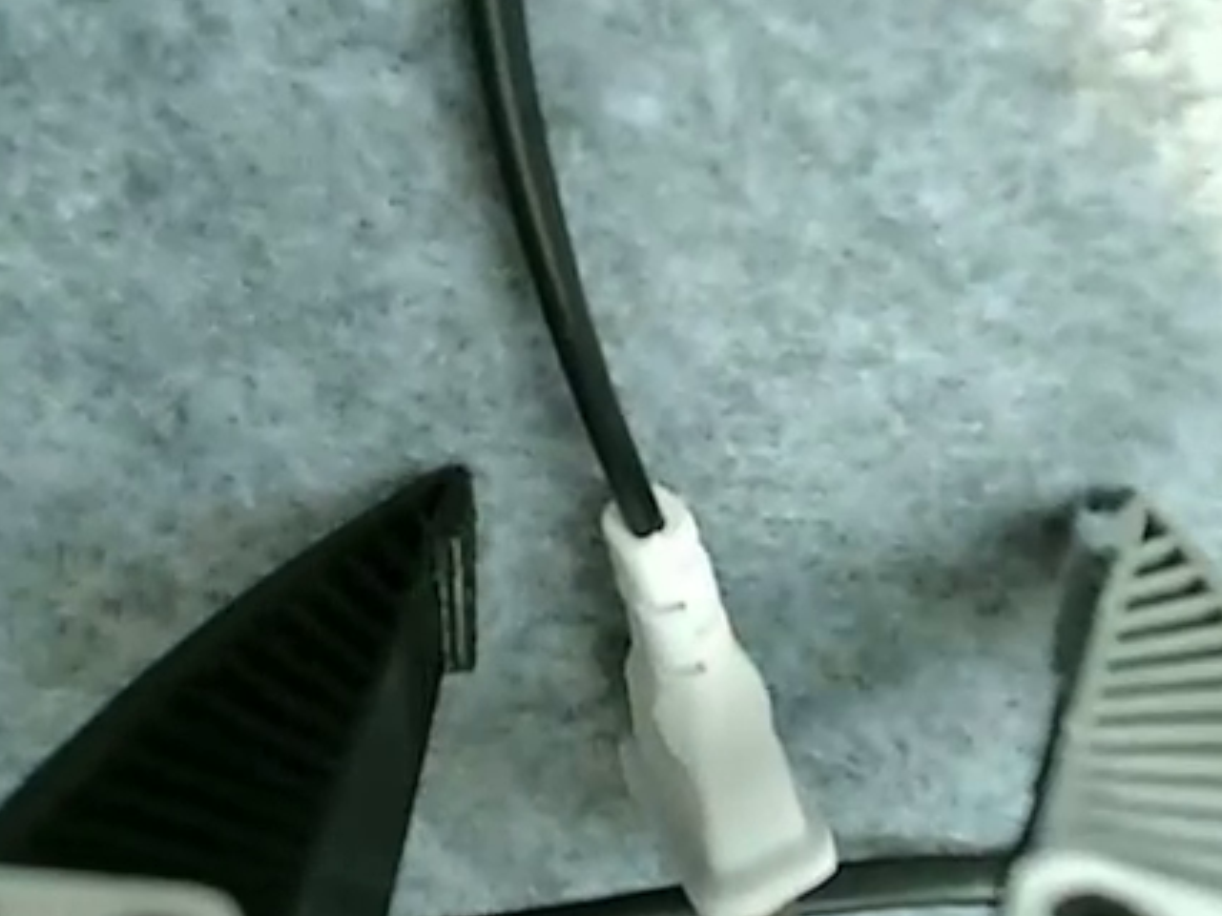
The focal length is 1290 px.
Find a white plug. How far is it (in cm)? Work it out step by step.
Pixel: (705, 711)
Opposite edges: (601, 512), (774, 912)
Apparent size = sqrt((774 - 601)^2 + (912 - 512)^2) = 436 px
Physical size ≈ 4.0 cm
Distance from the camera = focal length * physical size / apparent size = 1290 * 4.0 / 436 = 11.8 cm
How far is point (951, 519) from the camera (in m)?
0.118
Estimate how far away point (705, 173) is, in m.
0.100
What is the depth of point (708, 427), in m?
0.114
